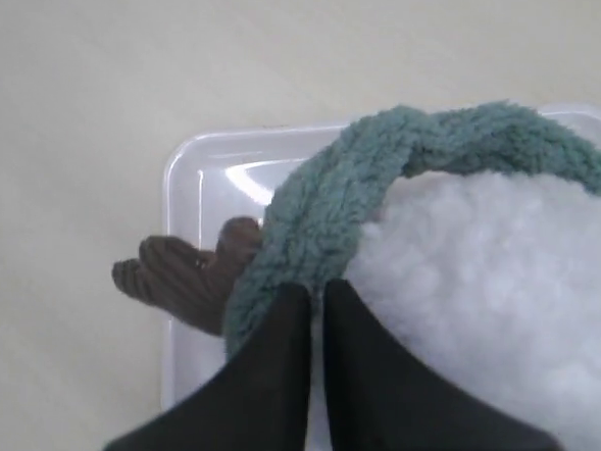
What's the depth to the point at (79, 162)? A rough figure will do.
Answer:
approximately 31 cm
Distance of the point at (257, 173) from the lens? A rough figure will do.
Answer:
approximately 30 cm
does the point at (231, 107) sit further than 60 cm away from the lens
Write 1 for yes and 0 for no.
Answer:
0
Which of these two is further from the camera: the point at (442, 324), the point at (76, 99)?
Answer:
the point at (76, 99)
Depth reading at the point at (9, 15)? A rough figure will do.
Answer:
approximately 33 cm
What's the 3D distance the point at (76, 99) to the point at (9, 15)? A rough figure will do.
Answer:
approximately 8 cm
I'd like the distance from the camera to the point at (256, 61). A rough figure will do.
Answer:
approximately 31 cm
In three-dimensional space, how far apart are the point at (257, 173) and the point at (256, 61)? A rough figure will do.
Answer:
approximately 7 cm
